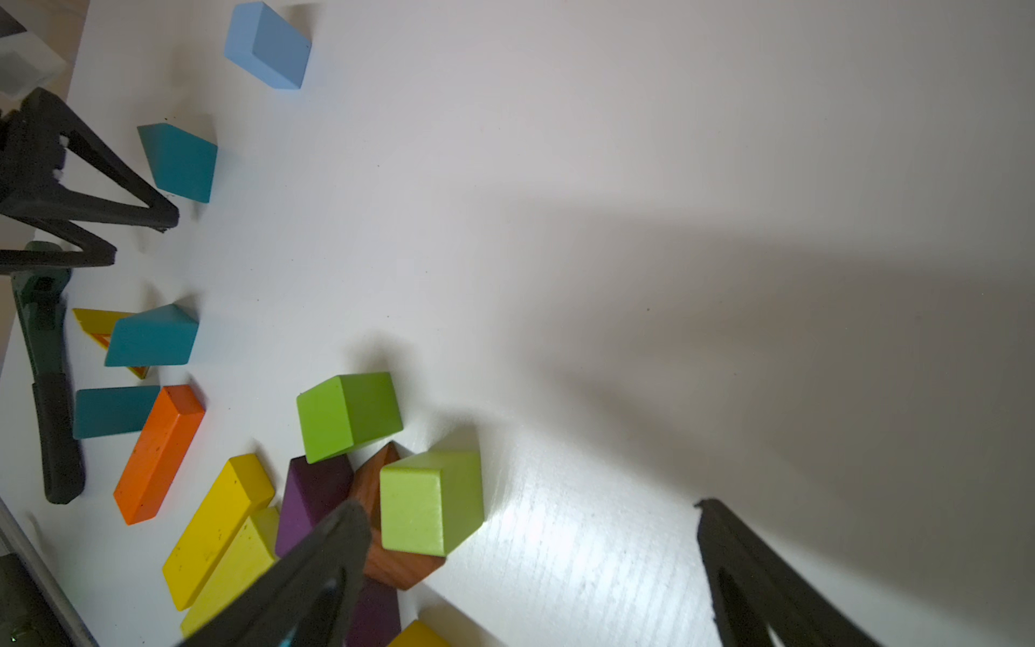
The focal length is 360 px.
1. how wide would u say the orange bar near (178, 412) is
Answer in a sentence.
In reality, the orange bar near (178, 412) is 1.2 inches wide.
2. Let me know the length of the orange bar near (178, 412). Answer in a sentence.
Taking its longest dimension, the orange bar near (178, 412) measures about 3.7 inches.
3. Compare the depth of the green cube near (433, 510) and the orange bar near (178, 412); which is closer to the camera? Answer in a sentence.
Comparing how far the green cube near (433, 510) and the orange bar near (178, 412) are from the camera, the nearer is the green cube.
